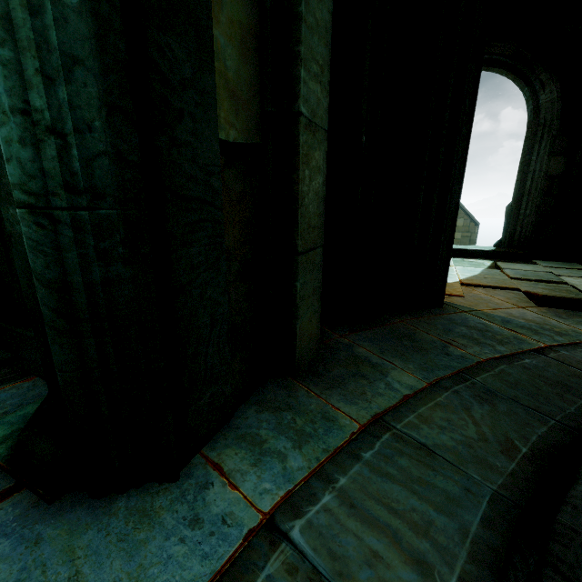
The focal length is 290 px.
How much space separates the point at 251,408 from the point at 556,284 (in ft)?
18.2

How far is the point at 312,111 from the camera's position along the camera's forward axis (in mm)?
1789

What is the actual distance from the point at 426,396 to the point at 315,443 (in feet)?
2.87

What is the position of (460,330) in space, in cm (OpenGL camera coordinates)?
(174, -40, -298)

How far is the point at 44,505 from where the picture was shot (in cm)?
122

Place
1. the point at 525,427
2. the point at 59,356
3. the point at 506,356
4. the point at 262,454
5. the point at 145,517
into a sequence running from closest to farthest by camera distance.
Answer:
1. the point at 59,356
2. the point at 145,517
3. the point at 262,454
4. the point at 525,427
5. the point at 506,356

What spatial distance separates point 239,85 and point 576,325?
3992mm

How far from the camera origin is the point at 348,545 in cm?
108

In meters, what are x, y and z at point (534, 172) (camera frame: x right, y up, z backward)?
(6.03, 2.94, -7.21)

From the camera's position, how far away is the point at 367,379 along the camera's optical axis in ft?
6.95

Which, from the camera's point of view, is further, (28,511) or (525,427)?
(525,427)

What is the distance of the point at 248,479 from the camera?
1338 mm

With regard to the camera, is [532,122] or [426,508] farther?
[532,122]

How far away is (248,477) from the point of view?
1.35 meters

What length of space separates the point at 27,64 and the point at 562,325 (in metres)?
4.46

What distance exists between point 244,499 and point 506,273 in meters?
5.98

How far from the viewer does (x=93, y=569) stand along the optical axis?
1.00 m

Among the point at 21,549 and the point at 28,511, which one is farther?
the point at 28,511

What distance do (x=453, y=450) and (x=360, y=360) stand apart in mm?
952

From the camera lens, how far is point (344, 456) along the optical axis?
147 centimetres

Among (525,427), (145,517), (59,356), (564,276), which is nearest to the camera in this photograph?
(59,356)

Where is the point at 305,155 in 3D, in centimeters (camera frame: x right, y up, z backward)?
(9, 83, -177)

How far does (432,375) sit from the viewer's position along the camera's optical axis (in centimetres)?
218
